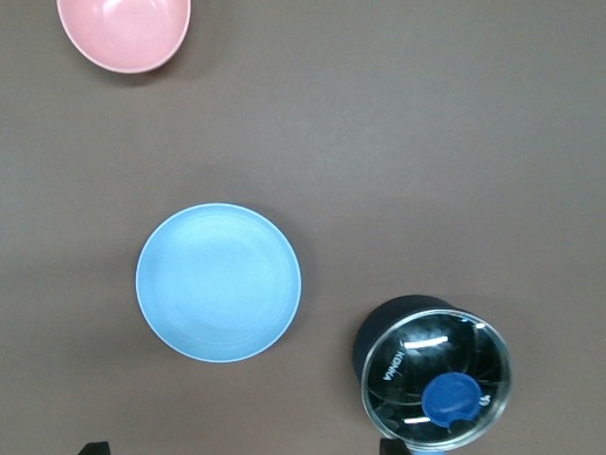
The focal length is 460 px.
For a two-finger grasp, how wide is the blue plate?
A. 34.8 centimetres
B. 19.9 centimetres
B
